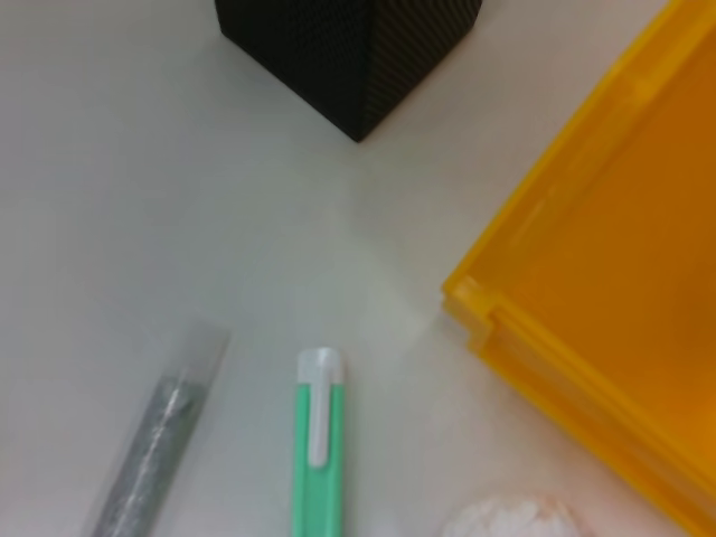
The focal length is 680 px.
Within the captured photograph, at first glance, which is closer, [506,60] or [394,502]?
[394,502]

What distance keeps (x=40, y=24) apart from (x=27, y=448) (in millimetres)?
154

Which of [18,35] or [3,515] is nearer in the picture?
[3,515]

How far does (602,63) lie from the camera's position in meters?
0.265

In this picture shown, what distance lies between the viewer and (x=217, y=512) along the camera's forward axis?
0.211 m

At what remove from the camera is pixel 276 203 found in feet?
0.790

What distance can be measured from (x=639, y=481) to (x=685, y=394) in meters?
0.040

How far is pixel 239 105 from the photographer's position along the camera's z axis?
0.251m

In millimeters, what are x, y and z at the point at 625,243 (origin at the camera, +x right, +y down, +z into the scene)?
(92, -9, 240)

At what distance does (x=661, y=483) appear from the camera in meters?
0.199

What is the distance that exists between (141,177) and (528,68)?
0.150 metres

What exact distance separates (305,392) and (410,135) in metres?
0.103

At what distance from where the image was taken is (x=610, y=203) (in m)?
0.244

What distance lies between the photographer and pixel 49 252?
231 mm

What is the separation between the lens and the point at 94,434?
0.215 meters

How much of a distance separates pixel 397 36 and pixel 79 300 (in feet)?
0.439

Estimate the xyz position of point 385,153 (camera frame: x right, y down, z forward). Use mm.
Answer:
(7, -43, 249)

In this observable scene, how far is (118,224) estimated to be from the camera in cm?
23.5

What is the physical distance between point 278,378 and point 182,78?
0.384 ft

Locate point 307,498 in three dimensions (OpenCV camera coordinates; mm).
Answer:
(-18, 69, 205)
